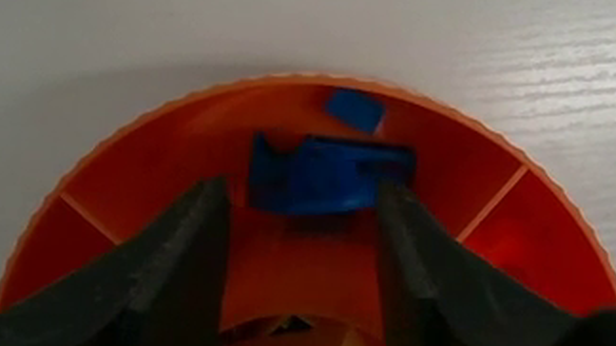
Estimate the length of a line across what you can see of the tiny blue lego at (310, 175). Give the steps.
Physical size ~ 4.3 cm
Endpoints: (250, 172), (410, 182)
Apparent size = sqrt((410 - 250)**2 + (182 - 172)**2) = 160 px
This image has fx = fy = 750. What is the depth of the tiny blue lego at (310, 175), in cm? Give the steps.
Depth = focal length * physical size / apparent size = 750 * 4.3 / 160 = 20.2 cm
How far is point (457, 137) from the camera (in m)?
0.185
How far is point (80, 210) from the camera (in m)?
0.166
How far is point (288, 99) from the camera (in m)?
0.201
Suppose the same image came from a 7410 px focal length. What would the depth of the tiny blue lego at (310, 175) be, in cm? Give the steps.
Depth = focal length * physical size / apparent size = 7410 * 4.3 / 160 = 199.1 cm
